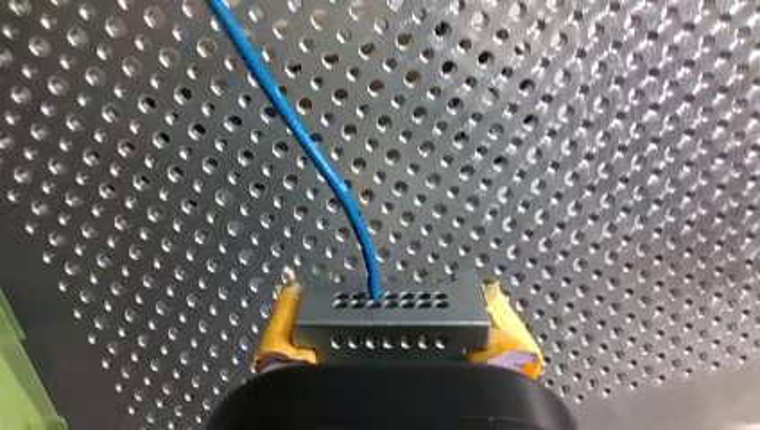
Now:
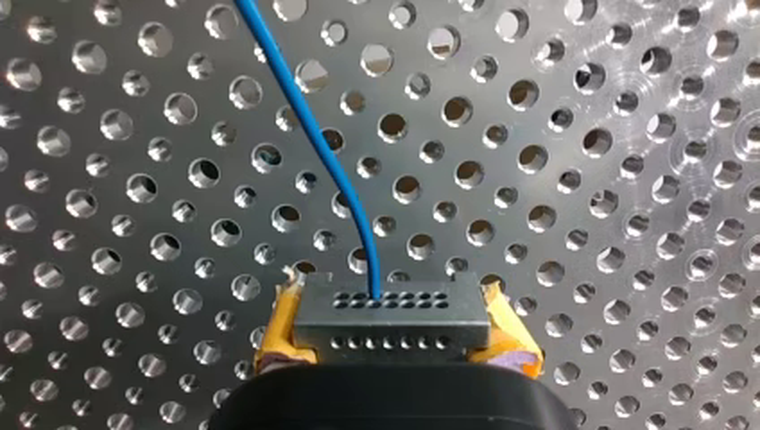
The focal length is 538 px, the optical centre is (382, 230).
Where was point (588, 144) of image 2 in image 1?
[411, 77]
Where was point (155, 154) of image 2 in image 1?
[153, 82]
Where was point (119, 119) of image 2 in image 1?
[131, 61]
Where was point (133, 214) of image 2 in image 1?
[141, 118]
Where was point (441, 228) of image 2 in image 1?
[326, 128]
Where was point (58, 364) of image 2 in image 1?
[97, 213]
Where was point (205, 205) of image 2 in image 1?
[184, 113]
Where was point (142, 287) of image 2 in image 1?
[148, 164]
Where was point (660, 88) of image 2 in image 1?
[445, 44]
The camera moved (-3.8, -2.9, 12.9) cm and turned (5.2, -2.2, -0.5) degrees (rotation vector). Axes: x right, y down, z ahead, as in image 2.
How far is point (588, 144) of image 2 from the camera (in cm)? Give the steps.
Match in image 1: (411, 77)
Lens distortion: small
With the camera's turn undone = (411, 77) rotated by (-5.2, 2.2, 0.5) degrees = (432, 129)
Disparity in x = 432 - 588 = -156 px
Pixels from centre = 432 - 382 = 50 px
Depth = (focal length * move right - pixels from centre * move ahead) / disparity = (538 * (-3.8) - 50 * 12.9) / (-156) = (-2044.4 - 645) / (-156) = -2689.4 / (-156) = 17.2 cm
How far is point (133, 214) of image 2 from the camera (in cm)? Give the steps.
Match in image 1: (141, 118)
Lens distortion: small
With the camera's turn undone = (141, 118) rotated by (-5.2, 2.2, 0.5) degrees = (169, 168)
Disparity in y = 168 - 214 = -46 px
Pixels from centre = 168 - 230 = -62 px
Depth = (focal length * move down - pixels from centre * move ahead) / disparity = (538 * (-2.9) - (-62) * 12.9) / (-46) = (-1560.2 - (-799.8)) / (-46) = -760.4 / (-46) = 16.5 cm
